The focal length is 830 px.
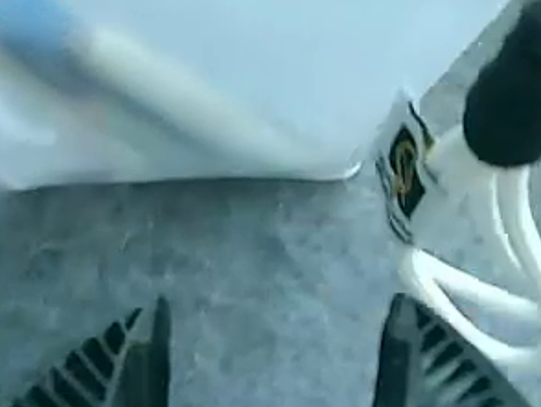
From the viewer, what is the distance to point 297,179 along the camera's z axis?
0.303 m

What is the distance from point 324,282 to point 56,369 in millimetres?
184

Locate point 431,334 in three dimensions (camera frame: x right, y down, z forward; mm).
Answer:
(22, 18, 118)

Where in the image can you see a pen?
[105,59]

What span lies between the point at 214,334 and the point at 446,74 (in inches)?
6.14

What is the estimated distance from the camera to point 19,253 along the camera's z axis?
0.278 m

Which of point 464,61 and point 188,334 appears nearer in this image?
point 188,334

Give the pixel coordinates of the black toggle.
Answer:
(527, 85)

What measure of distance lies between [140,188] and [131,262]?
3.1cm

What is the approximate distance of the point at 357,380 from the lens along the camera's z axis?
26.7 cm

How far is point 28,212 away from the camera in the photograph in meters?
0.287

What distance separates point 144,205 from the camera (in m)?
0.295

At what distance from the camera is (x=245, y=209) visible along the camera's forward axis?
0.299 m

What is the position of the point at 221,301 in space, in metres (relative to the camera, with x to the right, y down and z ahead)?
(-0.016, 0.032, 0.277)

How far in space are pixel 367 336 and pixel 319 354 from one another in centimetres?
1.8

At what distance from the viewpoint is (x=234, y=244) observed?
0.290 m

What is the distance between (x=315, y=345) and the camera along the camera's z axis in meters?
0.272
